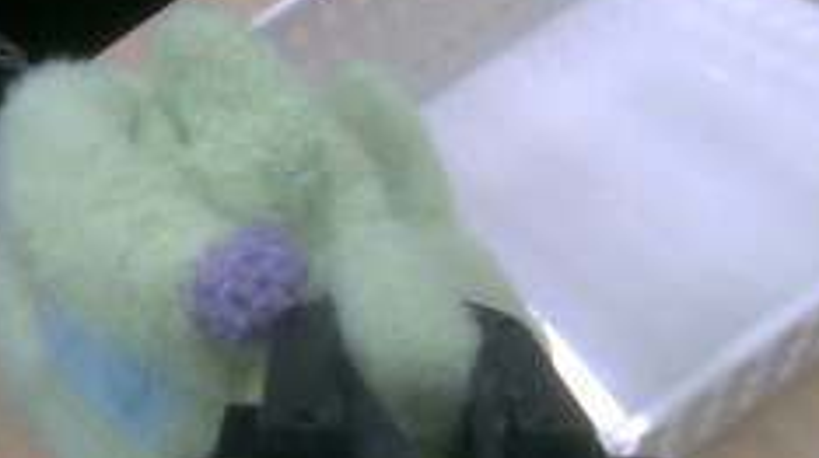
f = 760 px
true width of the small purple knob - 1.5 cm.
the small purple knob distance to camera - 8.8 cm.
